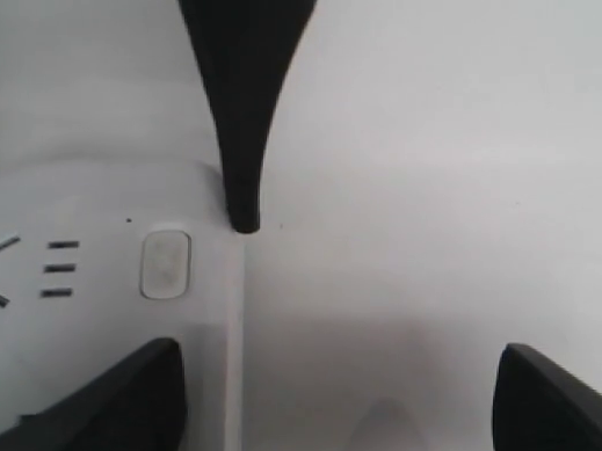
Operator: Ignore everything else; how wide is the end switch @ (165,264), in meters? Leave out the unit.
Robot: 0.011
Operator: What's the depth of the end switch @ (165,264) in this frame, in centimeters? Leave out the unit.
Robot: 12.9
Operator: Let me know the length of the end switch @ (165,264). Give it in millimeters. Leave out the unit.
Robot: 16
